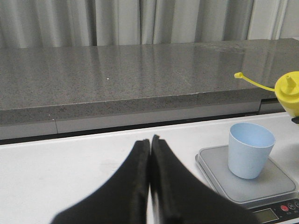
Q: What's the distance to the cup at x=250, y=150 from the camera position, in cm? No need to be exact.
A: Approximately 38 cm.
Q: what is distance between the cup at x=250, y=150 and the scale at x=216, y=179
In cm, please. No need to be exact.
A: Approximately 9 cm.
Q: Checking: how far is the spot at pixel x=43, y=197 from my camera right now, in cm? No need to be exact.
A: Approximately 43 cm.
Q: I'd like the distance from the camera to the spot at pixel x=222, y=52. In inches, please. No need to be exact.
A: Approximately 40 in.
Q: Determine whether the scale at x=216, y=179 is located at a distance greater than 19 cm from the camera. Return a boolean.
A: True
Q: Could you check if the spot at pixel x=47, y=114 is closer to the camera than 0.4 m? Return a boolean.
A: False
